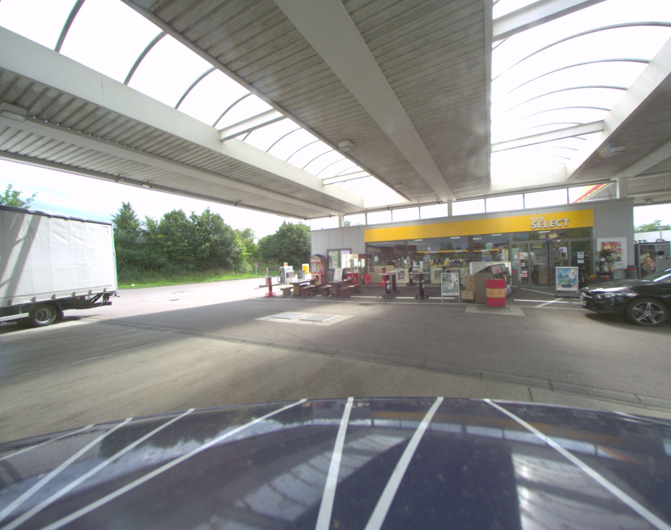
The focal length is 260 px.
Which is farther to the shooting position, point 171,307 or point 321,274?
point 321,274

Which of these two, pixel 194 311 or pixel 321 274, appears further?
pixel 321 274

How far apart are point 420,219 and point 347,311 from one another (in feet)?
29.1

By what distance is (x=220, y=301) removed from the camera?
15.1m

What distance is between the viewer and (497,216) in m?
13.3

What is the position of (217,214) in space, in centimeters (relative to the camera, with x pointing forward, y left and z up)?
(3489, 1497, 638)

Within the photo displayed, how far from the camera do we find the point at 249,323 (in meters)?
8.27

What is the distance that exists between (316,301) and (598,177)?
1367cm

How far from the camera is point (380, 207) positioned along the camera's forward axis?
1626 centimetres

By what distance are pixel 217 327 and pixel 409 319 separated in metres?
5.62

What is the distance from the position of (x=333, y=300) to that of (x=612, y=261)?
12.4 m

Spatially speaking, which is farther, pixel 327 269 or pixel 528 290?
pixel 327 269

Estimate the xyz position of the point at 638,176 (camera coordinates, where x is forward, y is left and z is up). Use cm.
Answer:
(1027, -1263, 368)

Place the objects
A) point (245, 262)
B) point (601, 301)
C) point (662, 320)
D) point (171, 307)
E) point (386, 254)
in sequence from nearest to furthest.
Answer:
point (662, 320) → point (601, 301) → point (171, 307) → point (386, 254) → point (245, 262)

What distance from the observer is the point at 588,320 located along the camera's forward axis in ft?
22.7

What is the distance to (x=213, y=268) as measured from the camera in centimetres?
3374

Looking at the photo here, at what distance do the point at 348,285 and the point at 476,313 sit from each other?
7.51 m

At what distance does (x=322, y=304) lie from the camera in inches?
468

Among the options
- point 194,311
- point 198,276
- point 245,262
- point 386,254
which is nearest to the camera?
point 194,311

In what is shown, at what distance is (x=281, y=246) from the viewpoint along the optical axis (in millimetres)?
40584

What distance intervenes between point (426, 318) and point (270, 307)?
22.5 feet

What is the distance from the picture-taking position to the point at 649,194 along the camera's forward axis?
13.7 metres

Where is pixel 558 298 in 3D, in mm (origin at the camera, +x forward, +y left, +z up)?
(9657, -8567, -1270)
